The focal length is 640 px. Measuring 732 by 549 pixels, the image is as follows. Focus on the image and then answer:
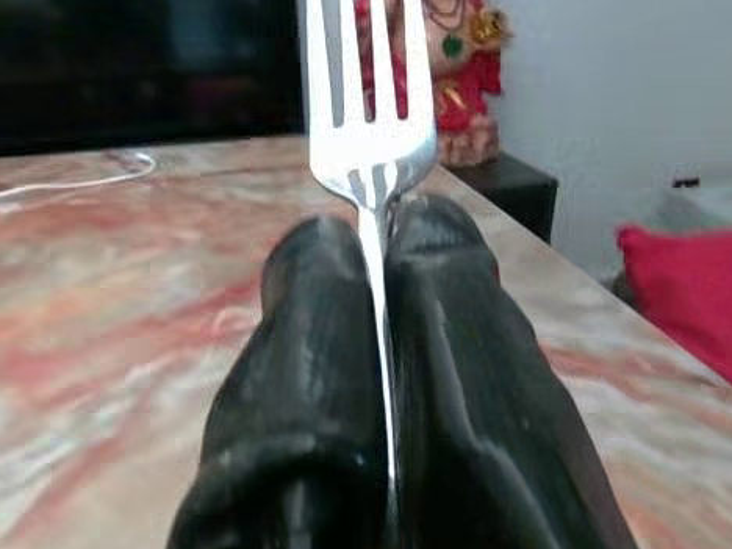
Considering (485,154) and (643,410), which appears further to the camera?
(485,154)

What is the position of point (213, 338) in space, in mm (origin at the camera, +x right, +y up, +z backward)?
(-94, -40, -385)

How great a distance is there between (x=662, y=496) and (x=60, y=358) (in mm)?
326

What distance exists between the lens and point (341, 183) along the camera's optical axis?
0.370ft

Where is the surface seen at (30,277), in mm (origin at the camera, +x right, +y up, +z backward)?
(-253, -2, -466)

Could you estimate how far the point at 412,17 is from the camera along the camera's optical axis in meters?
0.130

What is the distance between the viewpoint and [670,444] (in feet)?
0.992

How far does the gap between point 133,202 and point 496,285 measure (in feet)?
1.970

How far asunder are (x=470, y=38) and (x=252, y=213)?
2.686ft

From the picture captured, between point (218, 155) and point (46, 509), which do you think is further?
point (218, 155)

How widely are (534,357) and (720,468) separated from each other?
267mm

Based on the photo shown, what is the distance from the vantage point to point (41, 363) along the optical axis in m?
0.361

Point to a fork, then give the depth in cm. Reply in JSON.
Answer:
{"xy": [374, 144], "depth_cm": 11.6}

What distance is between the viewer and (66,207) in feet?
2.017

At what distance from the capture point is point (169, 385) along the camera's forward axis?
341 mm

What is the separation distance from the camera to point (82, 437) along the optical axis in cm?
30.2

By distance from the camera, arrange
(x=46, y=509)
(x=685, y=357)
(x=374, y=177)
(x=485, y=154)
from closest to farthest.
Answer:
(x=374, y=177) → (x=46, y=509) → (x=685, y=357) → (x=485, y=154)

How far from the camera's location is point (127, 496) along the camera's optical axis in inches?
10.51
